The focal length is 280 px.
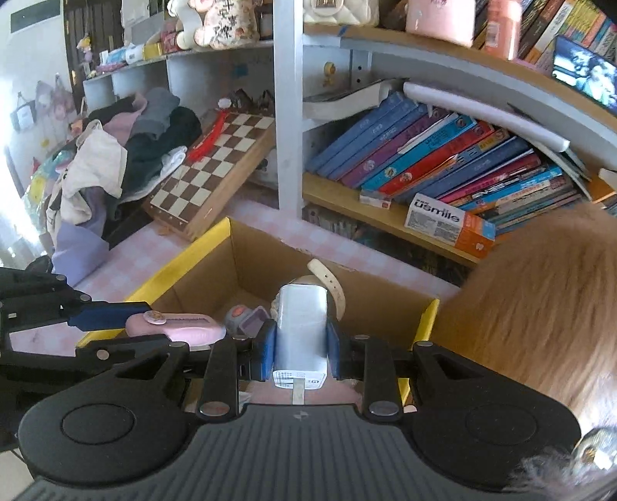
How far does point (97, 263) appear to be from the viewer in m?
0.41

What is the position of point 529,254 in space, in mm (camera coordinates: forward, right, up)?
(185, 195, 2)

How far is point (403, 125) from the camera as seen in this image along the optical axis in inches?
15.85

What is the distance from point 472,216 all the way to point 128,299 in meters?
0.48

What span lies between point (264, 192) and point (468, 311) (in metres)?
0.49

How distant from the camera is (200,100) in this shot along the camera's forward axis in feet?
2.27

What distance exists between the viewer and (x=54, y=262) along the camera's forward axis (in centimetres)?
35.9

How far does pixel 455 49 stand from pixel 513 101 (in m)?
0.23

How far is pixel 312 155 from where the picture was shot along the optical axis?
1.748 ft

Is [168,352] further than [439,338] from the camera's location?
No

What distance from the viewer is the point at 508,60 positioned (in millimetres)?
210

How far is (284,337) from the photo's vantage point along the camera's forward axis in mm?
126

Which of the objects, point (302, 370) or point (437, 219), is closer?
point (302, 370)

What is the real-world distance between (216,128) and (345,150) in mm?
248

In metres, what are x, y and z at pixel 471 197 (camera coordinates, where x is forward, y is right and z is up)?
(0.394, 0.277, 0.094)

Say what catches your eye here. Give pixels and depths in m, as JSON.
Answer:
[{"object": "ginger cat", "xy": [540, 301], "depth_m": 0.164}, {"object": "white plug", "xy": [303, 328], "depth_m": 0.129}]

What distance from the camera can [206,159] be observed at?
49.0 cm

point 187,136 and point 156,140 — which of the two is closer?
point 156,140
